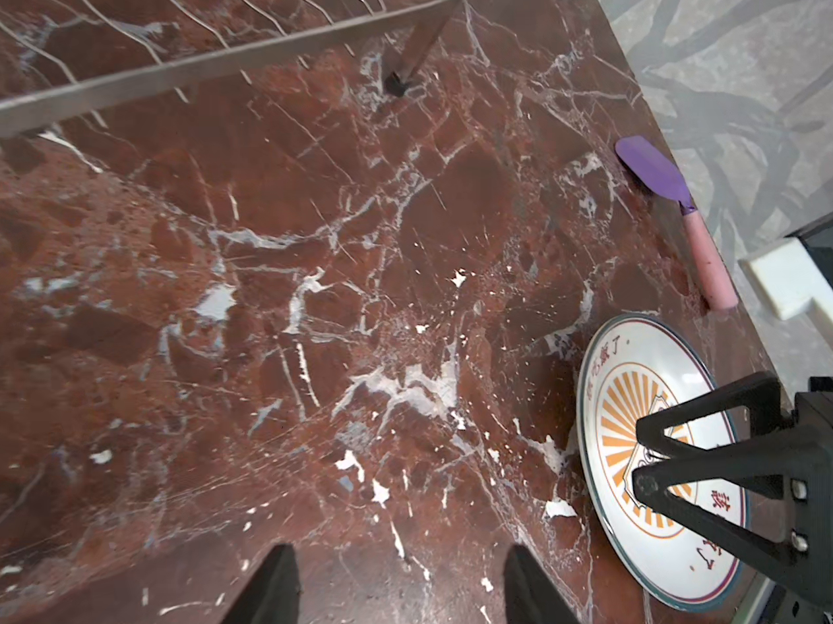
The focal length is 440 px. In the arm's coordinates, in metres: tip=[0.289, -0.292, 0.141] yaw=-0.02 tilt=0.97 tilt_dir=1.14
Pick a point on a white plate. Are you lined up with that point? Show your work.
White plate: at (644, 372)
Going straight down, the gripper lands at: (254, 546)
Offset right in the image ≈ 0.306 m
Offset up in the image ≈ 0.113 m
Image right, in the arm's axes = (cos(yaw), sin(yaw)) = (cos(-0.02), sin(-0.02)) = (1.000, -0.020)
Image up, in the arm's axes = (-sin(yaw), cos(yaw)) = (0.020, 1.000)
Move = offset right * image right + offset up * image up = 0.306 * (1.000, -0.020) + 0.113 * (0.020, 1.000) = (0.308, 0.107) m
Target = tip + move = (0.289, -0.292) + (0.308, 0.107) = (0.597, -0.185) m
Length of the move = sqrt(0.308^2 + 0.107^2) = 0.326 m
Lined up (within 0.02 m)? 0.326 >= 0.02, so no
